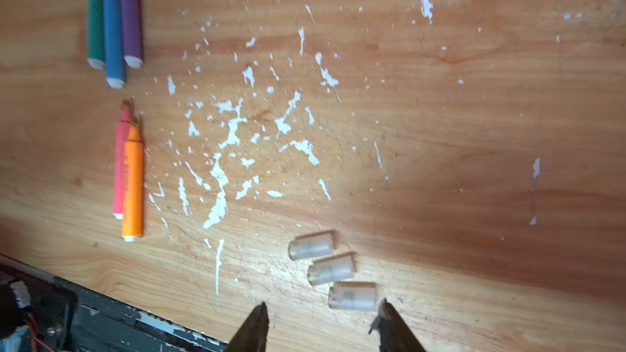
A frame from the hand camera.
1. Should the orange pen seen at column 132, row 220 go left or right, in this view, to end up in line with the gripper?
right
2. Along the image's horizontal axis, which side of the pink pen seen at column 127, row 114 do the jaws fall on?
right
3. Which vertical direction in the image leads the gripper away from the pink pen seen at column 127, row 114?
down
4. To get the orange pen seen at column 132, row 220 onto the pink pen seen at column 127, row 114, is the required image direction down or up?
up
